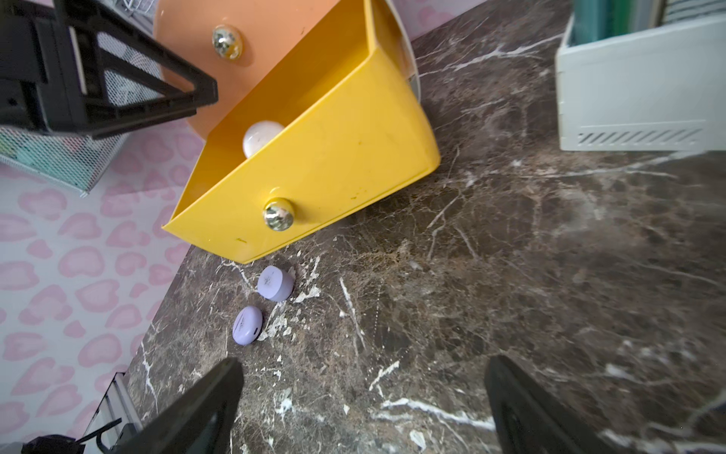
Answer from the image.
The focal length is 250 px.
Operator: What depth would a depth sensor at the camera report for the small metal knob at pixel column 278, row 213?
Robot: 0.181m.
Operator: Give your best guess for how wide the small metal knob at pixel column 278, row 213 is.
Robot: 0.021m.
